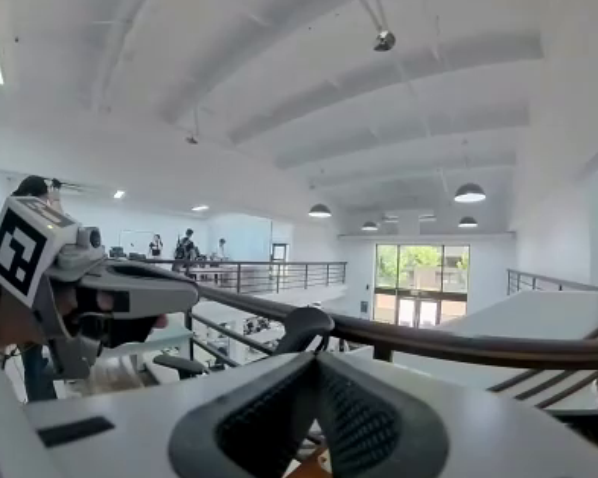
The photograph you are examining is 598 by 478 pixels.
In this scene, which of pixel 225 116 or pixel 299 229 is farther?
pixel 299 229

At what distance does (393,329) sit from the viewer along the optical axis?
0.662 meters

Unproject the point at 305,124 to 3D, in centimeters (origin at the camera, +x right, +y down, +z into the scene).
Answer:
(8.8, -213.7, 400.6)

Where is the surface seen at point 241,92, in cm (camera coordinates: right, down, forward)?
(-94.1, -228.6, 321.3)

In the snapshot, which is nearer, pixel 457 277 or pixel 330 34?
pixel 330 34

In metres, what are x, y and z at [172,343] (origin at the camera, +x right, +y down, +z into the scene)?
(-0.716, 0.583, 1.166)

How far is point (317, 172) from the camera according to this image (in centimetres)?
571.6

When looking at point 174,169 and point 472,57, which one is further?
point 174,169

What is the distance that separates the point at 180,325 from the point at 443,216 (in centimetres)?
623.5

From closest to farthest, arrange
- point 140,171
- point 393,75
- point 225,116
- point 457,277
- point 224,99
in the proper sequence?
point 393,75 < point 224,99 < point 225,116 < point 140,171 < point 457,277

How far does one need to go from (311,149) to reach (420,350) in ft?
16.224

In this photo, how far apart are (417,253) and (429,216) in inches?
41.46

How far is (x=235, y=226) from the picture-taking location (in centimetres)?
560.9

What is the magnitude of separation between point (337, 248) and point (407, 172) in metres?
2.688

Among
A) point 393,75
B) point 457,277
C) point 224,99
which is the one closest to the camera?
point 393,75

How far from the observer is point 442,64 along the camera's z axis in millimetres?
2159

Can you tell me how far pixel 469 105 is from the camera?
2.774m

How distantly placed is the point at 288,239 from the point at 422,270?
372.0 centimetres

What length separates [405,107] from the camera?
318.9 centimetres

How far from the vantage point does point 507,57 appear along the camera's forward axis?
5.385ft

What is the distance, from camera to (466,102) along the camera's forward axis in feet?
8.942

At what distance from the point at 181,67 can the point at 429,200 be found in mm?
6091

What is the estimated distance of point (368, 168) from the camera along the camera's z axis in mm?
5262
